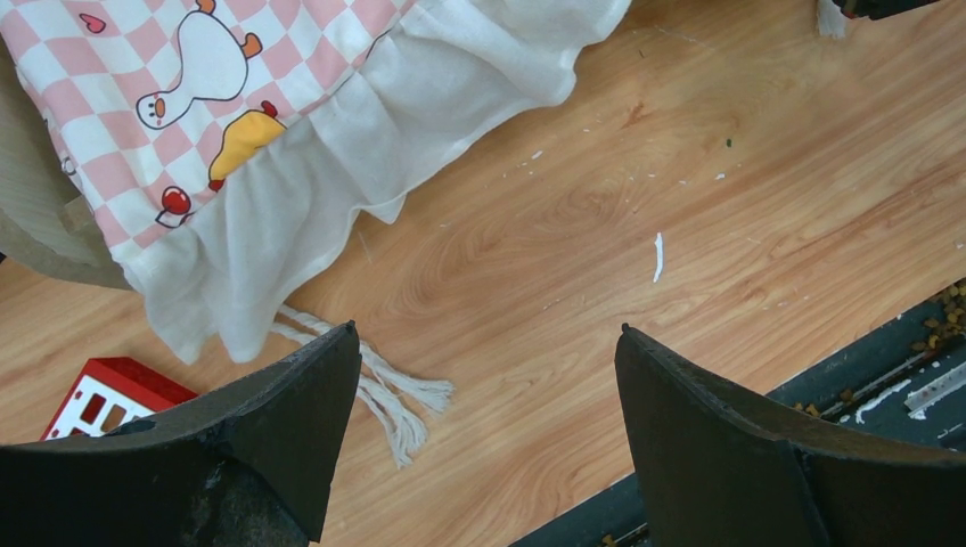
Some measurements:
Prompt: Where's the checkered cloth at pixel (95, 50) relative to the claw, left or right?
Response: left

Prompt: Is the white ruffle at pixel (471, 63) at a distance of less than 0.099 meters from the tips of the gripper fingers?
Response: no

Prompt: How far forward along the gripper's axis does the checkered cloth at pixel (95, 50) sit relative to the gripper's fingertips? Give it in metres.
Response: 0.126 meters

